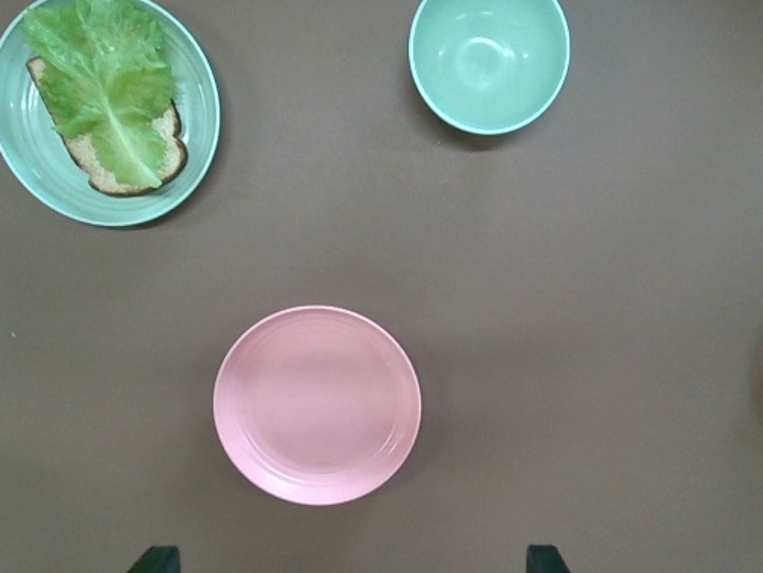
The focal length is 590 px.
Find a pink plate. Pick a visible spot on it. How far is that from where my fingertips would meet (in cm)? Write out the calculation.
Where the fingertips would meet: at (355, 559), depth ≈ 16.4 cm
Pink plate: at (315, 394), depth ≈ 58.4 cm
Ahead = object depth - fingertip depth = 58.4 - 16.4 = 42.0 cm
Right of the fingertips ≈ -6.6 cm
Down from the fingertips ≈ -0.5 cm
Total distance = sqrt(ahead^2 + right^2 + down^2) = sqrt(42.0^2 + (-6.6)^2 + (-0.5)^2) = 42.5 cm
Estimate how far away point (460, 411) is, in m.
0.59
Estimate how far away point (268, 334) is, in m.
0.56
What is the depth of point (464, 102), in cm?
52.9
